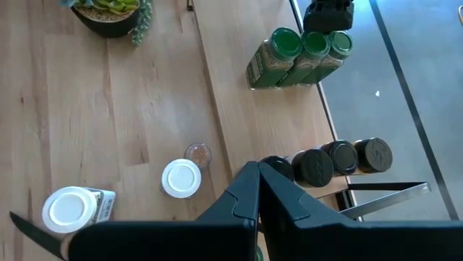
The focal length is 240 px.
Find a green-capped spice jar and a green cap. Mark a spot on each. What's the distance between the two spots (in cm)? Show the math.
Green-capped spice jar: pixel (270, 64), depth ≈ 32.2 cm
Green cap: pixel (285, 46), depth ≈ 30.4 cm
Gap across the image ≈ 2.4 cm
Depth gap = 32.2 − 30.4 = 1.8 cm
Distance = √(gap across the image² + depth gap²) = √(2.4² + 1.8²) = 3.0 cm
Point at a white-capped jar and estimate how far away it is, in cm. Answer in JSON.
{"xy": [77, 206], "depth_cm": 23.5}
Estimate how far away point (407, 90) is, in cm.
175.1
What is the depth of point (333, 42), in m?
0.32
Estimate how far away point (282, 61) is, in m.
0.31
